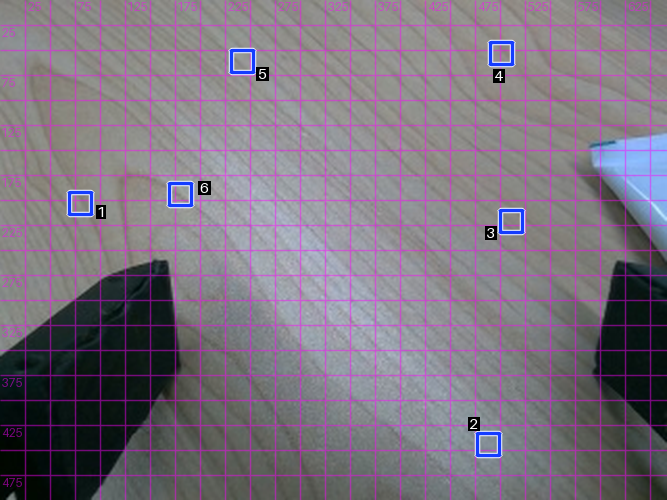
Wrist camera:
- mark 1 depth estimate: 119 mm
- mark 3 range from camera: 111 mm
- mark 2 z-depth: 88 mm
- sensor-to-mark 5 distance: 141 mm
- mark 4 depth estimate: 140 mm
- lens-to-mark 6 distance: 119 mm
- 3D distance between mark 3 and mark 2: 53 mm
